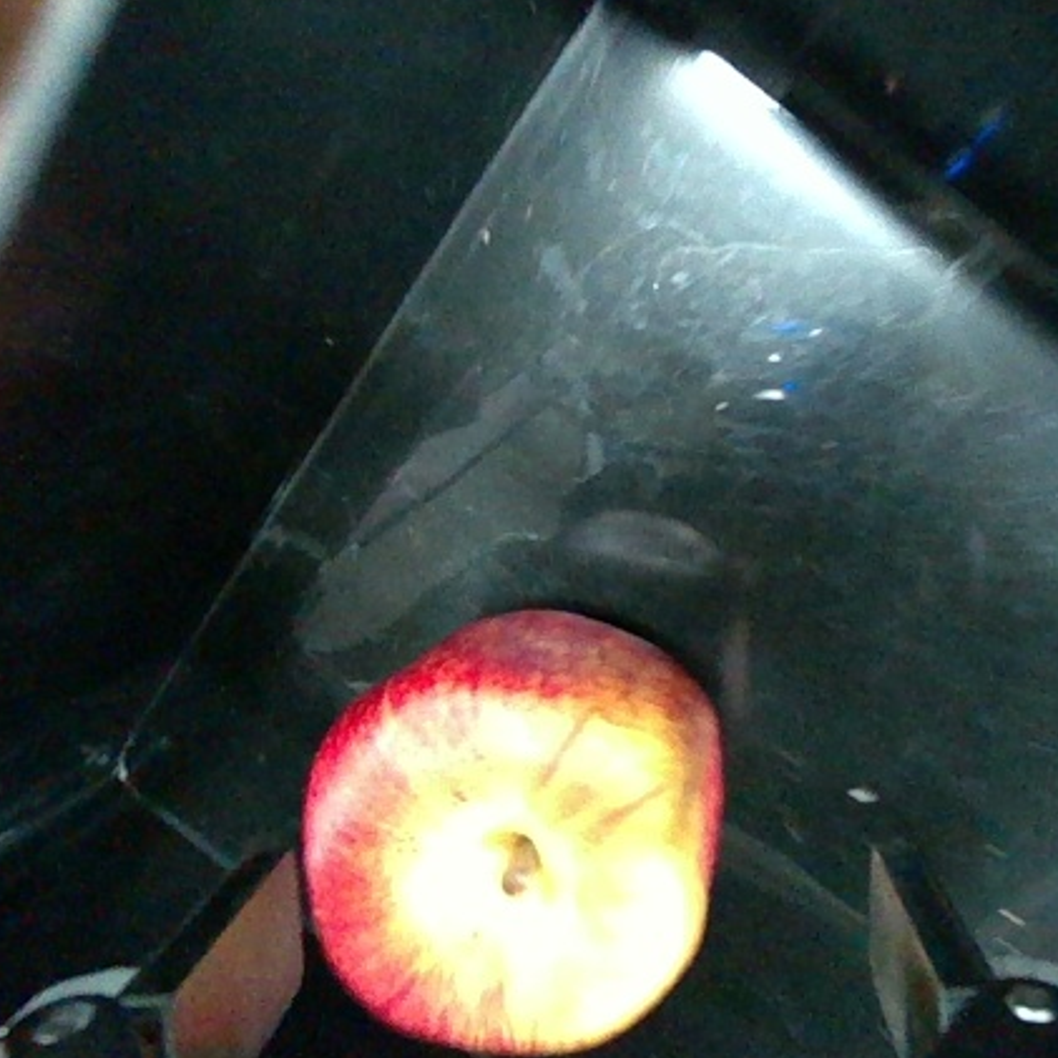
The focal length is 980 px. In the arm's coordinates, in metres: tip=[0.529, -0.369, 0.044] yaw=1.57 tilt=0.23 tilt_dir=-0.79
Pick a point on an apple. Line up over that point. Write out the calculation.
Apple: at (511, 810)
Going straight down, the gripper lands at: (590, 869)
Gap right in the image ~ -0.009 m
Gap up in the image ~ 0.017 m
Image right, in the arm's axes = (cos(yaw), sin(yaw)) = (cos(1.57), sin(1.57)) = (0.001, 1.000)
Image up, in the arm's axes = (-sin(yaw), cos(yaw)) = (-1.000, 0.001)
Move = gap right * image right + gap up * image up = -0.009 * (0.001, 1.000) + 0.017 * (-1.000, 0.001) = (-0.017, -0.009) m
Goal = tip + move = (0.529, -0.369) + (-0.017, -0.009) = (0.512, -0.378) m
Length of the move = sqrt((-0.017)**2 + (-0.009)**2) = 0.019 m
Lined up before the move (within 0.02 m)? 0.019 < 0.02, so yes
